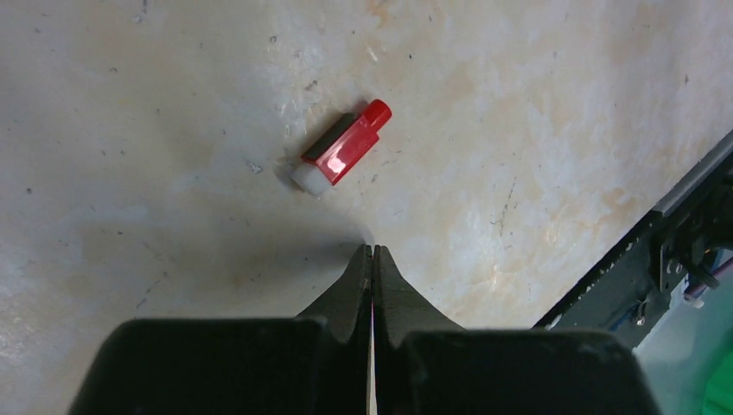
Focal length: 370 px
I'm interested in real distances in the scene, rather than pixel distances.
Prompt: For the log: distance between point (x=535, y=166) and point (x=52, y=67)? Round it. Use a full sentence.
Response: Between point (x=535, y=166) and point (x=52, y=67), the distance is 8 in.

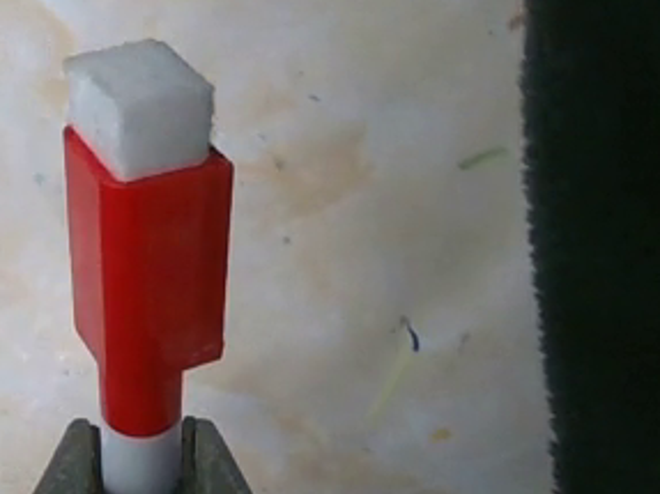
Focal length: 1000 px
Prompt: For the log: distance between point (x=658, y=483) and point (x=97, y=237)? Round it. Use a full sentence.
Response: Between point (x=658, y=483) and point (x=97, y=237), the distance is 2 in.

